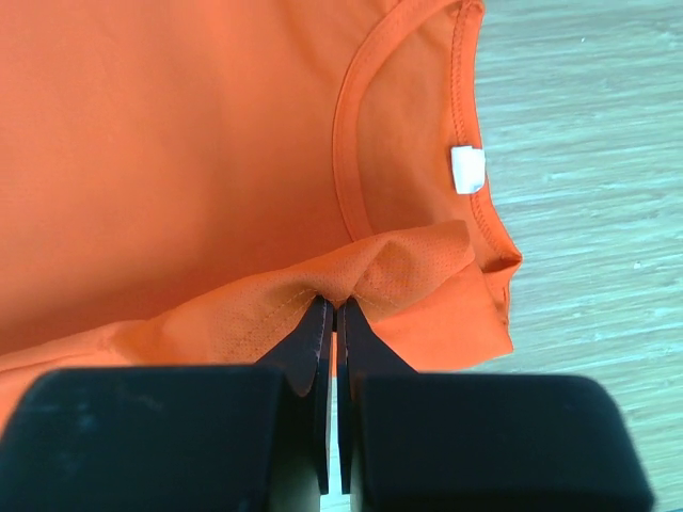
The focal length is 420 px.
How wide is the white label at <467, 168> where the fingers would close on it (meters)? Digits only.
0.018

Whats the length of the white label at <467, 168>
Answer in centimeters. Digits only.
2.7

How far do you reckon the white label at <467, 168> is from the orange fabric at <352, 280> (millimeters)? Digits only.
122

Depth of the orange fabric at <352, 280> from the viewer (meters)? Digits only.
0.149

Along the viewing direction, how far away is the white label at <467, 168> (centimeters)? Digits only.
23.4

